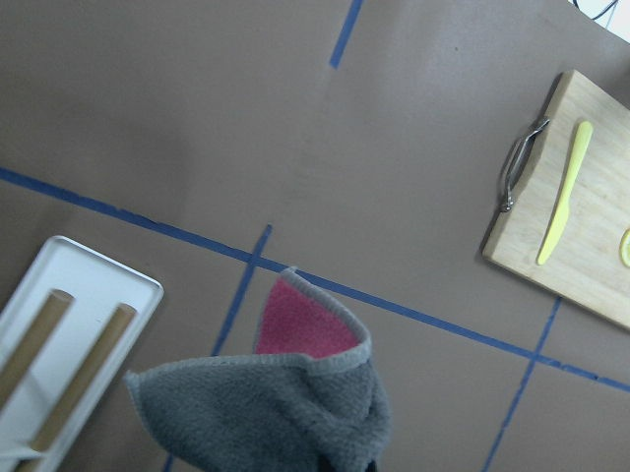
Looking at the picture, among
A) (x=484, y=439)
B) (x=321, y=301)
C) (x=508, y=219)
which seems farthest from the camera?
(x=484, y=439)

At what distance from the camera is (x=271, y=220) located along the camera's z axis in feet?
1.50

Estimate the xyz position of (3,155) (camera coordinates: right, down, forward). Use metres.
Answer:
(-0.256, -0.068, 0.374)

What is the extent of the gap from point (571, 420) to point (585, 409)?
0.03 metres

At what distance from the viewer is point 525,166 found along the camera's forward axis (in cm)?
53.8

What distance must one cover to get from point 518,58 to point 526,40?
0.073 ft

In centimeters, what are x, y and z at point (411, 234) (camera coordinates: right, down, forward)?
(10.7, -0.5, 51.0)

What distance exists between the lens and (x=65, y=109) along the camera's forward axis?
0.38 metres

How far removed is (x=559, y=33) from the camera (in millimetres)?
529

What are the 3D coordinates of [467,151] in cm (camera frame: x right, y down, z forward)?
(17.0, -9.8, 51.5)

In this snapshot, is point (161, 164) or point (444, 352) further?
point (444, 352)

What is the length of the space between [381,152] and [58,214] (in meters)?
0.31

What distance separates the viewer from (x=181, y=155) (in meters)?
0.42

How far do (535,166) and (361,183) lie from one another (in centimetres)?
21.3

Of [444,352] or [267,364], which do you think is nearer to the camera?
[267,364]

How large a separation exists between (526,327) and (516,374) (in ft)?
0.20

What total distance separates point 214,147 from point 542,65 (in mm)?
389

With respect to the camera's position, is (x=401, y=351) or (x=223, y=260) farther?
(x=401, y=351)

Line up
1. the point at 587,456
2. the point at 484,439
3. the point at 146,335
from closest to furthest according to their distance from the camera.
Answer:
the point at 146,335 → the point at 484,439 → the point at 587,456

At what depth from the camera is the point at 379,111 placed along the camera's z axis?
1.554ft

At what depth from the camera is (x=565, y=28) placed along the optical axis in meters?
0.53

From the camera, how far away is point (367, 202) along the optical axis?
486 mm

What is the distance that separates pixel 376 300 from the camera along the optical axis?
20.04 inches
